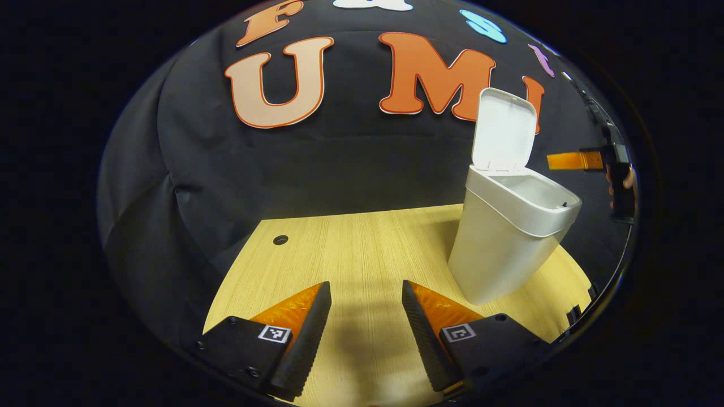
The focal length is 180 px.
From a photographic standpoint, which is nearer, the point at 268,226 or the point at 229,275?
the point at 229,275

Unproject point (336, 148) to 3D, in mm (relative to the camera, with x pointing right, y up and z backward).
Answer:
(-70, 186, -474)

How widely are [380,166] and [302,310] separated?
1.595 feet

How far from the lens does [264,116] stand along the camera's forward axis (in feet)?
1.24

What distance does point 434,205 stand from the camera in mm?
639

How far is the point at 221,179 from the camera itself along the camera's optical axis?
47.1cm

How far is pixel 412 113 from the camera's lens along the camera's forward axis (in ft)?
1.36

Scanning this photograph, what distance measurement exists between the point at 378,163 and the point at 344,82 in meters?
0.28

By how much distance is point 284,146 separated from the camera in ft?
1.47

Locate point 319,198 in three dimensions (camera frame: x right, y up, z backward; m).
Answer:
(-0.141, 0.037, -0.582)

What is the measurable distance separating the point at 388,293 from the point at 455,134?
53.9 cm

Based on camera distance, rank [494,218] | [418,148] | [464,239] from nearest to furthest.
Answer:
[494,218], [464,239], [418,148]

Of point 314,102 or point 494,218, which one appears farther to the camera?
point 314,102

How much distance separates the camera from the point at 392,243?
1.709 feet

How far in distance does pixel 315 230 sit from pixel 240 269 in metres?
0.29

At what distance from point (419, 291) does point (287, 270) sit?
0.43m

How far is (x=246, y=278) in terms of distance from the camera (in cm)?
40.5

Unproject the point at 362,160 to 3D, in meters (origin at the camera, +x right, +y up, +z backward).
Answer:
(0.002, 0.156, -0.504)

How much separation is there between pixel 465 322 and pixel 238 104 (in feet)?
2.05

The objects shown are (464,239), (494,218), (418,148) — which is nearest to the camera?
(494,218)

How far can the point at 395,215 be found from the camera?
0.63 meters

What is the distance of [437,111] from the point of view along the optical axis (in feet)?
1.34

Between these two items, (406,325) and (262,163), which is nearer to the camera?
(406,325)
